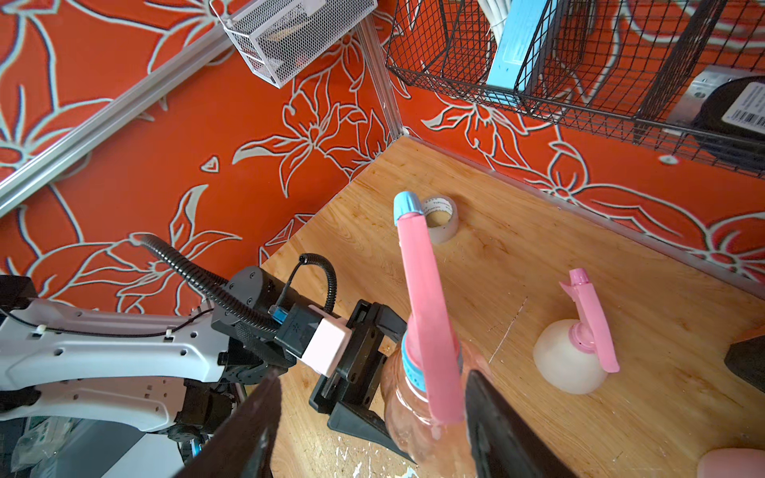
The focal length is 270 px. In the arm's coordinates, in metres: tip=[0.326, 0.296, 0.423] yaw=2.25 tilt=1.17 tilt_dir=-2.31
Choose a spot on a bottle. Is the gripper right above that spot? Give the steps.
Bottle: pixel (575, 355)
Going straight down, the gripper lands at: (466, 446)
Offset right in the image ≈ 0.145 m
Offset up in the image ≈ 0.072 m
Image right, in the arm's axes = (cos(yaw), sin(yaw)) = (cos(2.25), sin(2.25)) = (-0.628, 0.778)
Image up, in the arm's axes = (-sin(yaw), cos(yaw)) = (-0.778, -0.628)
Move = offset right × image right + offset up × image up = 0.145 × (-0.628, 0.778) + 0.072 × (-0.778, -0.628) = (-0.147, 0.068) m
Goal = tip + move = (0.326, 0.296) + (-0.147, 0.068) = (0.179, 0.364) m
Distance to move = √((-0.147)² + 0.068²) = 0.162 m
Lined up (within 0.02 m)? 0.162 ≥ 0.02, so no
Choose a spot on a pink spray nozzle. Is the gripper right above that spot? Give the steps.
Pink spray nozzle: pixel (591, 334)
Going straight down, the gripper lands at: (466, 446)
Offset right in the image ≈ 0.151 m
Offset up in the image ≈ 0.076 m
Image right, in the arm's axes = (cos(yaw), sin(yaw)) = (cos(2.25), sin(2.25)) = (-0.628, 0.778)
Image up, in the arm's axes = (-sin(yaw), cos(yaw)) = (-0.778, -0.628)
Move = offset right × image right + offset up × image up = 0.151 × (-0.628, 0.778) + 0.076 × (-0.778, -0.628) = (-0.154, 0.070) m
Goal = tip + move = (0.326, 0.296) + (-0.154, 0.070) = (0.172, 0.366) m
Distance to move = √((-0.154)² + 0.070²) = 0.169 m
Lined up (within 0.02 m)? 0.169 ≥ 0.02, so no
